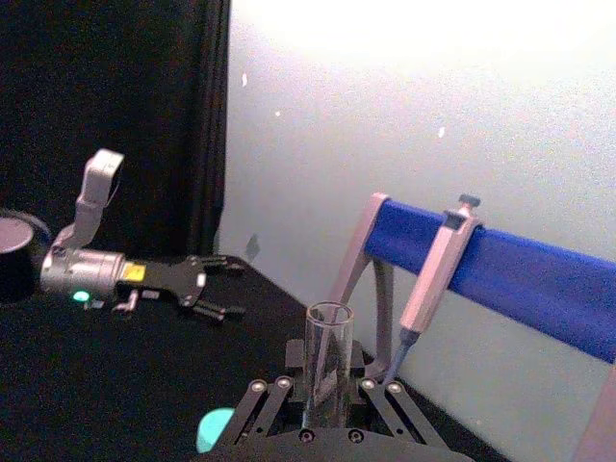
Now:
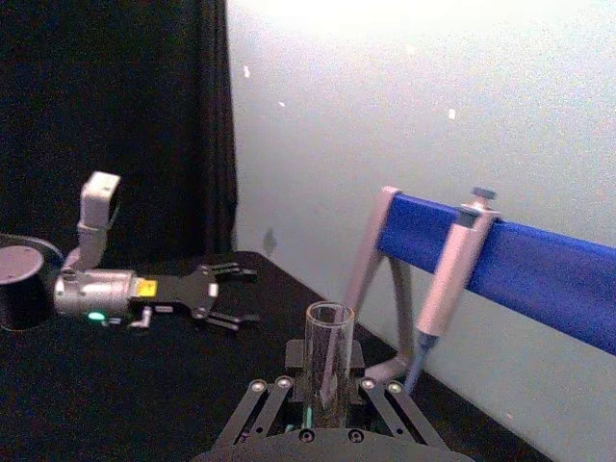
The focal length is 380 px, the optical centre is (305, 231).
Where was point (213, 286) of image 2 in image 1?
[201, 276]
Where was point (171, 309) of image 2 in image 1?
[158, 295]
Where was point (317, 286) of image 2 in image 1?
[298, 290]
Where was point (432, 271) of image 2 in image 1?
[417, 272]
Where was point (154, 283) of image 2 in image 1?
[143, 268]
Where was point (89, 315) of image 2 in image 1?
[74, 295]
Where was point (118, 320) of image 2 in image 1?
[102, 305]
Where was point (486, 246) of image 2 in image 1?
[469, 249]
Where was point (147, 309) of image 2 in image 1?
[134, 292]
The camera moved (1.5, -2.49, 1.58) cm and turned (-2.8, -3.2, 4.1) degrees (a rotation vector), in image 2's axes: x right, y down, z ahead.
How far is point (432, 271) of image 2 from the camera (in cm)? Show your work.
Match in image 1: (417, 272)
Lens distortion: small
With the camera's turn undone = (417, 272) rotated by (2.8, 3.2, -4.1) degrees = (442, 245)
Parallax in y = 245 - 271 = -26 px
Pixels from centre = 245 - 231 = 14 px
Depth = (focal length * move down - pixels from centre * move ahead) / parallax = (380 * (-2.49) - 14 * 1.58) / (-26) = (-946.2 - 22.12) / (-26) = -968.32 / (-26) = 37.2 cm
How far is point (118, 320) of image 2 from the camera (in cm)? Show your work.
Match in image 1: (102, 305)
Lens distortion: small
With the camera's turn undone = (102, 305) rotated by (2.8, 3.2, -4.1) degrees = (135, 297)
Parallax in y = 297 - 320 = -23 px
Pixels from centre = 297 - 231 = 66 px
Depth = (focal length * move down - pixels from centre * move ahead) / parallax = (380 * (-2.49) - 66 * 1.58) / (-23) = (-946.2 - 104.28) / (-23) = -1050.48 / (-23) = 45.7 cm
